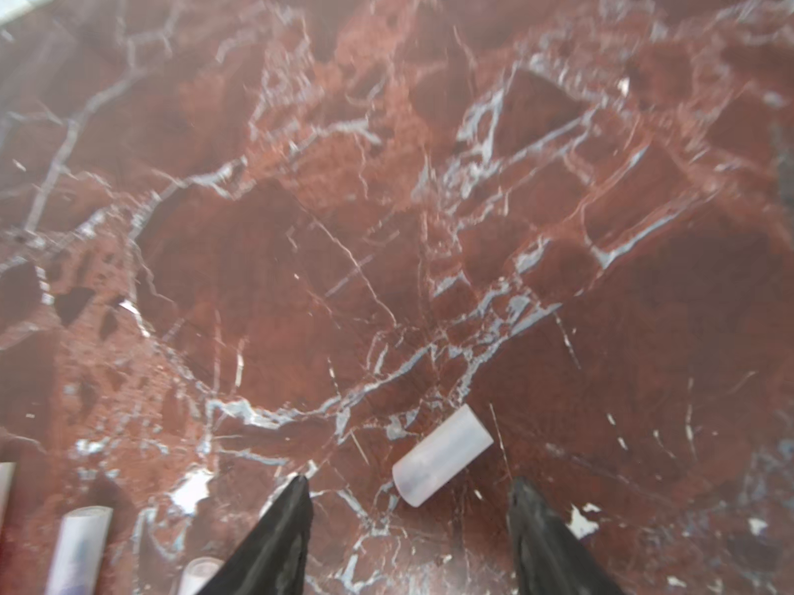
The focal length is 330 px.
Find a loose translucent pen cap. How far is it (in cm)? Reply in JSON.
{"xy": [441, 452], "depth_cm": 12.0}
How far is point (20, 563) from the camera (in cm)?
16.1
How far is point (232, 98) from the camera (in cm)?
19.9
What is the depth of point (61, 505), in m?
0.163
